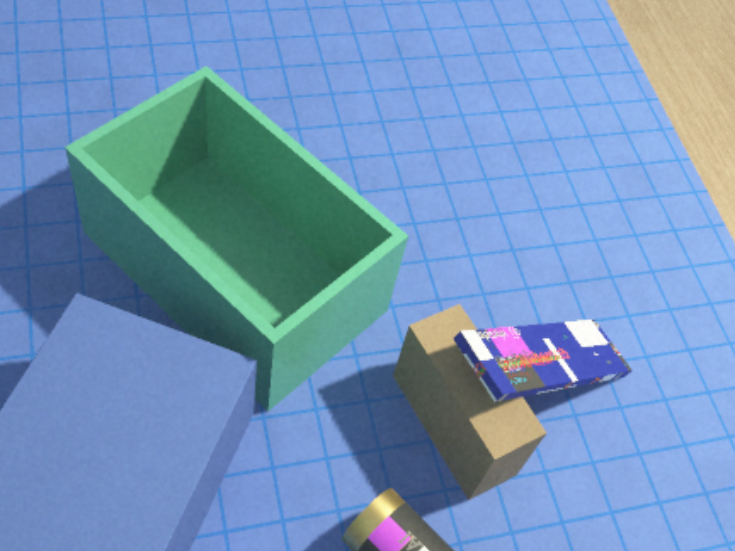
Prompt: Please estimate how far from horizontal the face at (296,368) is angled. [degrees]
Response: 90°

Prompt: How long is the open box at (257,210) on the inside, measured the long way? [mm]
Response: 215 mm

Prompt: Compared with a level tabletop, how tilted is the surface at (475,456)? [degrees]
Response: 90°

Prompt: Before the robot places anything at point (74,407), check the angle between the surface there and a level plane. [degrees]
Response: 0°

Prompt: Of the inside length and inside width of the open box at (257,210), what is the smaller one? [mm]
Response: 123 mm

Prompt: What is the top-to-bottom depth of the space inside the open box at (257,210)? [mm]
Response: 102 mm

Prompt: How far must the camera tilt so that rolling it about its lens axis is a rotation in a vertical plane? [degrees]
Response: 56°

